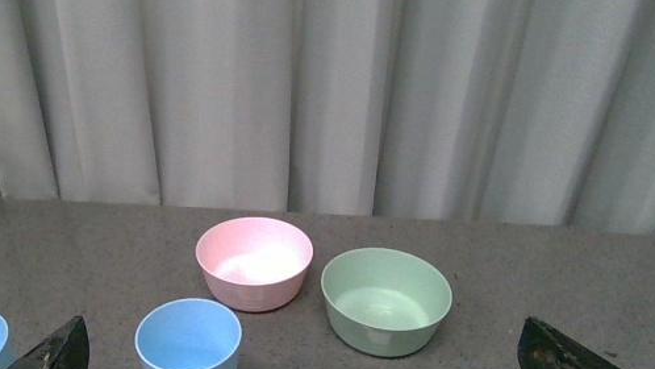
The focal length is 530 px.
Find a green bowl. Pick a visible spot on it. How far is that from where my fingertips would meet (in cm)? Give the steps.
Where the fingertips would meet: pixel (291, 331), depth ≈ 10.0 cm
Green bowl: pixel (388, 299), depth ≈ 53.4 cm
Ahead = object depth − fingertip depth = 53.4 − 10.0 = 43.4 cm
Right of the fingertips ≈ 13.3 cm
Down from the fingertips ≈ 6.6 cm
Distance = √(ahead² + right² + down²) = √(43.4² + 13.3² + 6.6²) = 45.9 cm
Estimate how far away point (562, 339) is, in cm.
8.9
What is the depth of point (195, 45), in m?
0.60
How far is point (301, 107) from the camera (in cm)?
65.4
